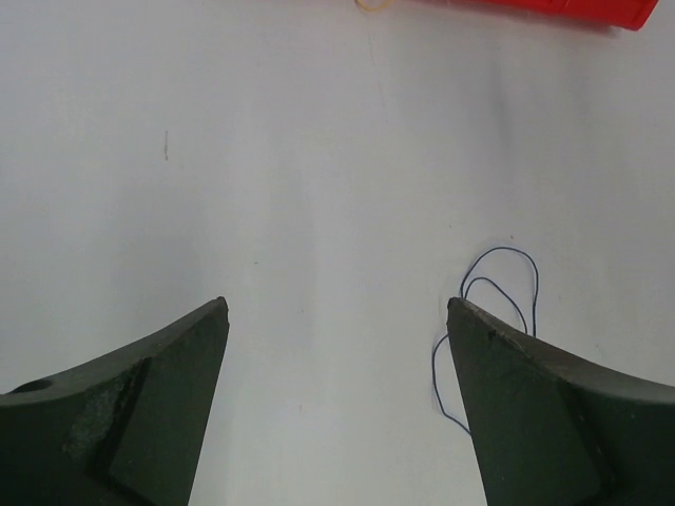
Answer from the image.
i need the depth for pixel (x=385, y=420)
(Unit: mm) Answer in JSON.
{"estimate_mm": 353}
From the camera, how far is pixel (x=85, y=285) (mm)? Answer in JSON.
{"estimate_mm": 309}
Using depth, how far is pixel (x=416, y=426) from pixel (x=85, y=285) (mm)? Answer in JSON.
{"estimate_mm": 292}
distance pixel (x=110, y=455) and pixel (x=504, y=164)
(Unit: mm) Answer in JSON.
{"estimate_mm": 438}
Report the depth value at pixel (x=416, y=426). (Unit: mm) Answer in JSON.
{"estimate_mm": 359}
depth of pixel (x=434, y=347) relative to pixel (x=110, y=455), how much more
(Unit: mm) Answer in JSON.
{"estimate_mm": 302}
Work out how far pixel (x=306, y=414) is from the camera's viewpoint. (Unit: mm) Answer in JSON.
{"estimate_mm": 336}
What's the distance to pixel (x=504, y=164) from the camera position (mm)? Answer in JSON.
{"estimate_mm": 432}
